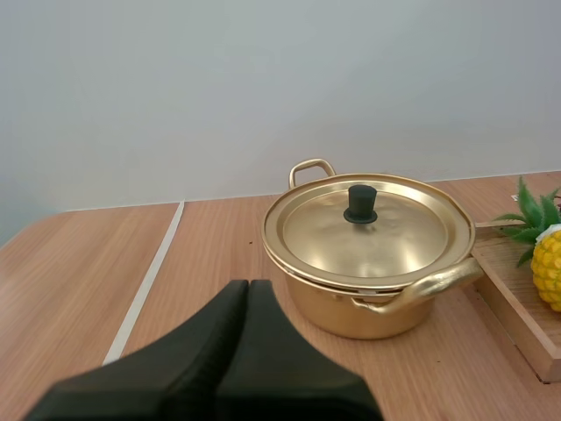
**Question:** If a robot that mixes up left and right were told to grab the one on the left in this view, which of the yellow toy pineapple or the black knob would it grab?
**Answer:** The yellow toy pineapple

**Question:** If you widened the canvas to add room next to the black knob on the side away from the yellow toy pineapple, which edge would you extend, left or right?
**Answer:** Left

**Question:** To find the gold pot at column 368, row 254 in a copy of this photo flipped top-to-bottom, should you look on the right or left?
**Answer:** Right

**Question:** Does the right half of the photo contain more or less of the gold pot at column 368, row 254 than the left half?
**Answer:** More

